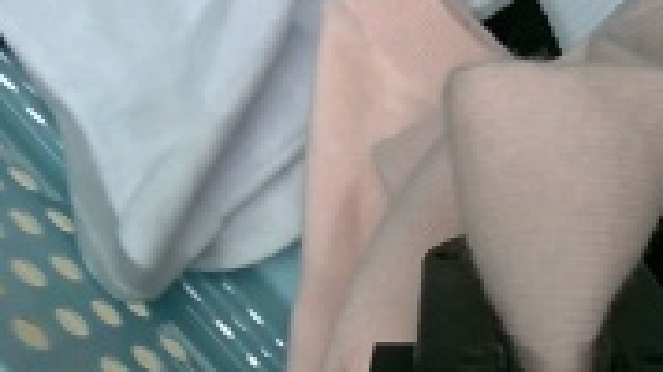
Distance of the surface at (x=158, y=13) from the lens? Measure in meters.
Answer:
It's roughly 0.221 meters from the lens.
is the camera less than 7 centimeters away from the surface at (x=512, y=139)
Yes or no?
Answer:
no
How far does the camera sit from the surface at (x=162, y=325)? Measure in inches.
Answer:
8.8 inches, roughly.
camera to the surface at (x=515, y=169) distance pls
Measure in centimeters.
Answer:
The surface at (x=515, y=169) sits about 8.6 centimeters away.
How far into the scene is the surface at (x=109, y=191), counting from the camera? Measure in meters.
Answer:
0.215 meters, roughly.
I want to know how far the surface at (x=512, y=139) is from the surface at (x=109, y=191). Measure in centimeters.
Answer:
About 14.9 centimeters, straight-line.
